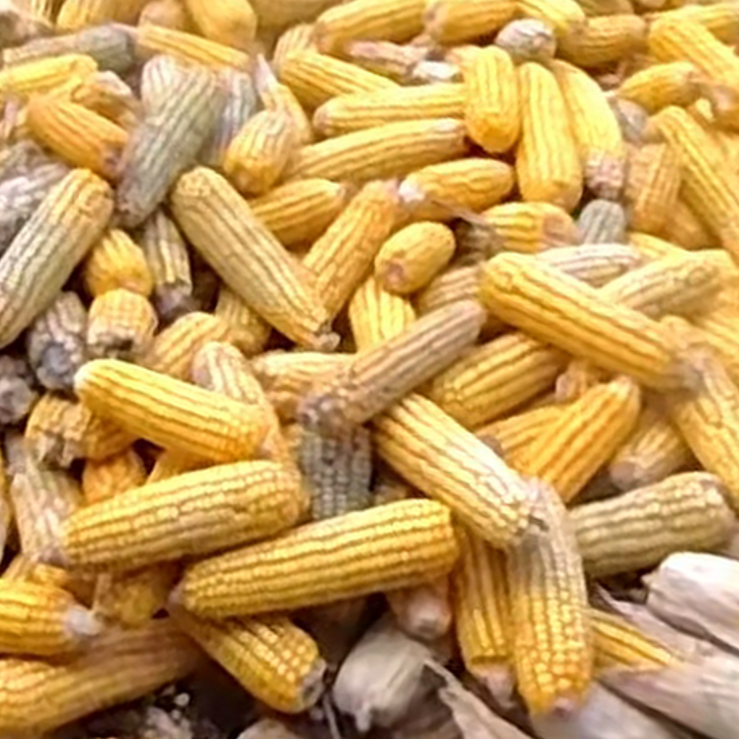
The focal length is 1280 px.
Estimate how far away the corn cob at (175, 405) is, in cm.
88.1
